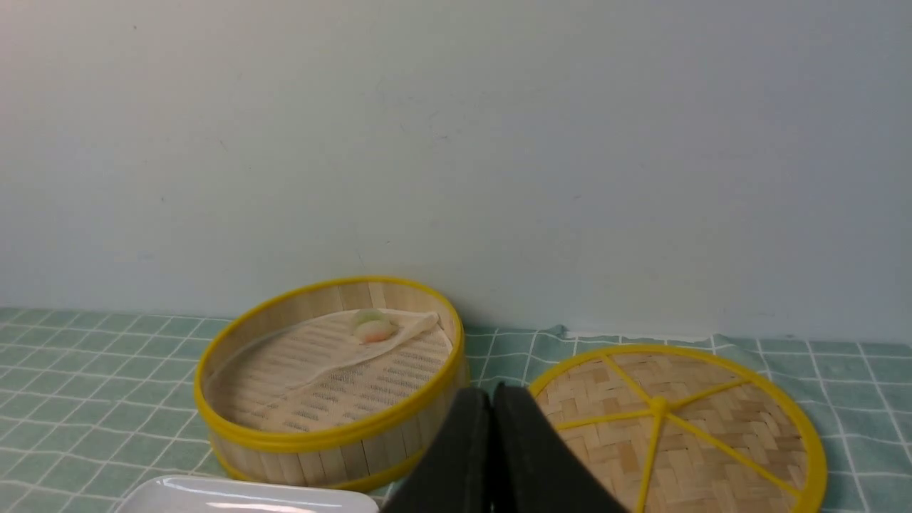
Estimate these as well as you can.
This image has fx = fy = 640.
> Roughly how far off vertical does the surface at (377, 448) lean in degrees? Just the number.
2
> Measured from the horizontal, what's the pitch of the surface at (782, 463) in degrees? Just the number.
11
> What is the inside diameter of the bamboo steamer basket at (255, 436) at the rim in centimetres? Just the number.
24.9
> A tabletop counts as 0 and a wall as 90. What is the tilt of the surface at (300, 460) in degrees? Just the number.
90
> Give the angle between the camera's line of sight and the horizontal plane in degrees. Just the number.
28
